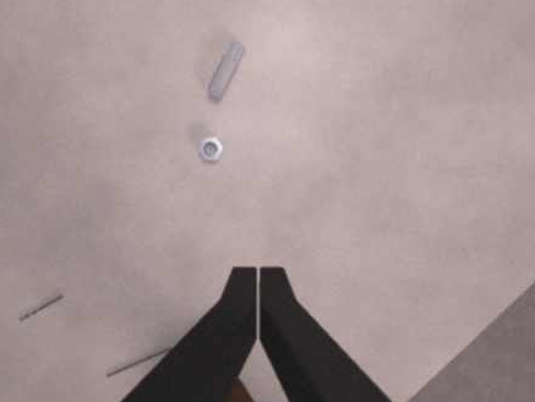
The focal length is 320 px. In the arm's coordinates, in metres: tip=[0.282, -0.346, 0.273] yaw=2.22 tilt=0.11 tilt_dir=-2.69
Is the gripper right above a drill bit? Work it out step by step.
Drill bit: pixel (43, 307)
Going straight down, the gripper lands at: (253, 194)
Offset right in the picture ≈ -0.213 m
Offset up in the picture ≈ -0.114 m
Picture right, in the arm's axes = (cos(yaw), sin(yaw)) = (cos(2.22), sin(2.22)) = (-0.605, 0.797)
Picture up, in the arm's axes = (-sin(yaw), cos(yaw)) = (-0.797, -0.605)
Move = offset right × picture right + offset up × picture up = -0.213 × (-0.605, 0.797) + (-0.114) × (-0.797, -0.605) = (0.220, -0.101) m
Target = tip + move = (0.282, -0.346) + (0.220, -0.101) = (0.502, -0.447) m
Distance to move = √(0.220² + (-0.101)²) = 0.242 m
Lined up (within 0.02 m)? 0.242 ≥ 0.02, so no
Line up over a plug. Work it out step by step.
Plug: pixel (227, 70)
Going straight down, the gripper lands at: (253, 194)
Offset right in the picture ≈ -0.023 m
Offset up in the picture ≈ 0.107 m
Picture right, in the arm's axes = (cos(yaw), sin(yaw)) = (cos(2.22), sin(2.22)) = (-0.605, 0.797)
Picture up, in the arm's axes = (-sin(yaw), cos(yaw)) = (-0.797, -0.605)
Move = offset right × picture right + offset up × picture up = -0.023 × (-0.605, 0.797) + 0.107 × (-0.797, -0.605) = (-0.071, -0.083) m
Target = tip + move = (0.282, -0.346) + (-0.071, -0.083) = (0.211, -0.429) m
Distance to move = √((-0.071)² + (-0.083)²) = 0.109 m
Already lined up (within 0.02 m)? 0.109 ≥ 0.02, so no
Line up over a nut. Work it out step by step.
Nut: pixel (203, 148)
Going straight down, the gripper lands at: (253, 194)
Offset right in the picture ≈ -0.045 m
Offset up in the picture ≈ 0.042 m
Picture right, in the arm's axes = (cos(yaw), sin(yaw)) = (cos(2.22), sin(2.22)) = (-0.605, 0.797)
Picture up, in the arm's axes = (-sin(yaw), cos(yaw)) = (-0.797, -0.605)
Move = offset right × picture right + offset up × picture up = -0.045 × (-0.605, 0.797) + 0.042 × (-0.797, -0.605) = (-0.006, -0.061) m
Target = tip + move = (0.282, -0.346) + (-0.006, -0.061) = (0.276, -0.407) m
Distance to move = √((-0.006)² + (-0.061)²) = 0.061 m
Already lined up (within 0.02 m)? 0.061 ≥ 0.02, so no
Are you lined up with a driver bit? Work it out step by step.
Driver bit: pixel (138, 362)
Going straight down, the gripper lands at: (253, 194)
Offset right in the picture ≈ -0.120 m
Offset up in the picture ≈ -0.176 m
Picture right, in the arm's axes = (cos(yaw), sin(yaw)) = (cos(2.22), sin(2.22)) = (-0.605, 0.797)
Picture up, in the arm's axes = (-sin(yaw), cos(yaw)) = (-0.797, -0.605)
Move = offset right × picture right + offset up × picture up = -0.120 × (-0.605, 0.797) + (-0.176) × (-0.797, -0.605) = (0.213, 0.011) m
Target = tip + move = (0.282, -0.346) + (0.213, 0.011) = (0.495, -0.335) m
Distance to move = √(0.213² + 0.011²) = 0.213 m
Lined up (within 0.02 m)? 0.213 ≥ 0.02, so no
